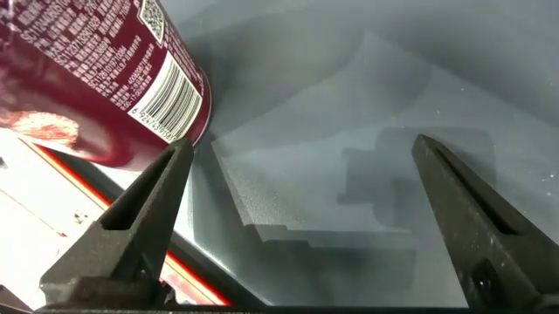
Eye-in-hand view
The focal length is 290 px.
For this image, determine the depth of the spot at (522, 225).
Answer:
Approximately 8.0 centimeters.
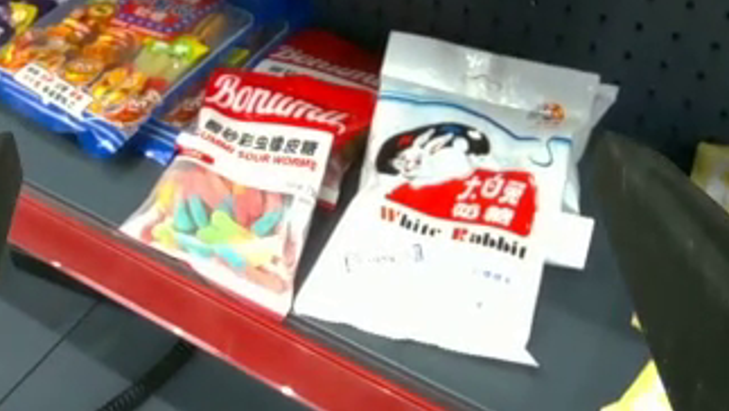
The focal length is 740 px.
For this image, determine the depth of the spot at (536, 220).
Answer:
Approximately 47.1 centimeters.
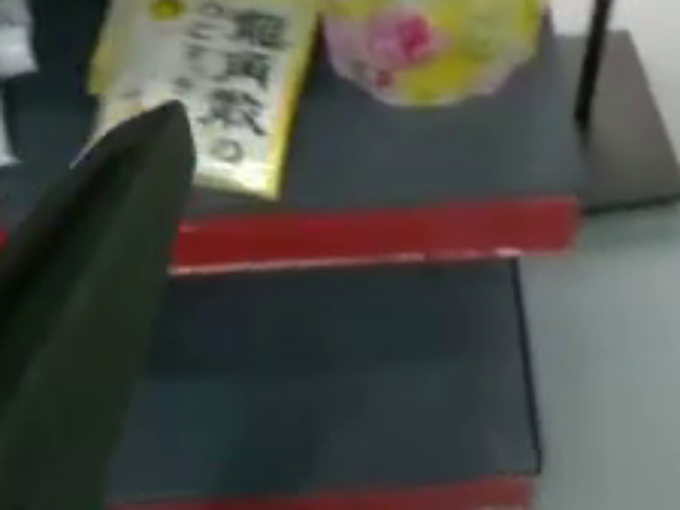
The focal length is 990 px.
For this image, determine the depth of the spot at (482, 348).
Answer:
Approximately 105.0 centimeters.
